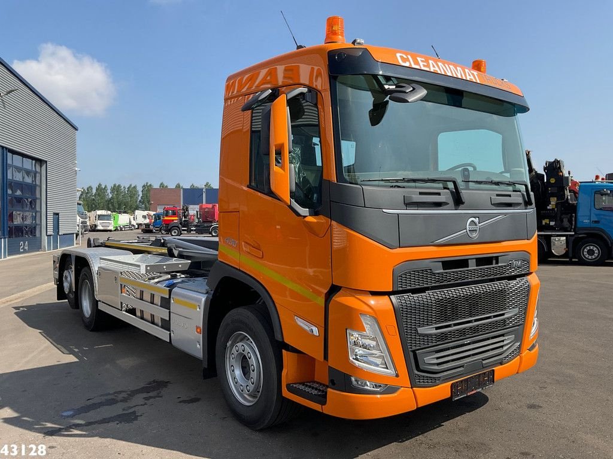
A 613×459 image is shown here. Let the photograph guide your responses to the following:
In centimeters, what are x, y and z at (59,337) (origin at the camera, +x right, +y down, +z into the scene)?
(-358, 157, 672)

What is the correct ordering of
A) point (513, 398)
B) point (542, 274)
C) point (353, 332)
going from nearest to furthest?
point (353, 332)
point (513, 398)
point (542, 274)

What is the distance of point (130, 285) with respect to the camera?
5.66m

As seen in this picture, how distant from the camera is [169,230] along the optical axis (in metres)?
42.0

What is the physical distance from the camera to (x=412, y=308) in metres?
2.98

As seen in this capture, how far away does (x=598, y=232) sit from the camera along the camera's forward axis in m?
15.3

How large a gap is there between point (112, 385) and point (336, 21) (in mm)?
4042

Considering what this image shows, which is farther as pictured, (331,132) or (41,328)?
(41,328)

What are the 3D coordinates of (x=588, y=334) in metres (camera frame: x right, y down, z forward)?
(4.04, 1.51, 6.65)

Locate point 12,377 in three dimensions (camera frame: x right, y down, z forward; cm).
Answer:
(-317, 160, 499)

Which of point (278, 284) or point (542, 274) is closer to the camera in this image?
point (278, 284)

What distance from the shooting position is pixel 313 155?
316cm

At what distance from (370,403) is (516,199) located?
194cm

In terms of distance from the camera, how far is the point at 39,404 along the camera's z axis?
167 inches

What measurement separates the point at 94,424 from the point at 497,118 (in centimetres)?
416

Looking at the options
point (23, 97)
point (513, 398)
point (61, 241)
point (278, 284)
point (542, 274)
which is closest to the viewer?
point (278, 284)

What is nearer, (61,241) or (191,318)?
(191,318)

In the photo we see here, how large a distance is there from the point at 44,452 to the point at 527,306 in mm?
3778

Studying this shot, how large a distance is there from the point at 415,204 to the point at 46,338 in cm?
596

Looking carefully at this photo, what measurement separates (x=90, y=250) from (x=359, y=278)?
6.11m

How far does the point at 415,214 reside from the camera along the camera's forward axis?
9.93 ft

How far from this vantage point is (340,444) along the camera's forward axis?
3.47 meters

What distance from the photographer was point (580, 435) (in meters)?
3.54
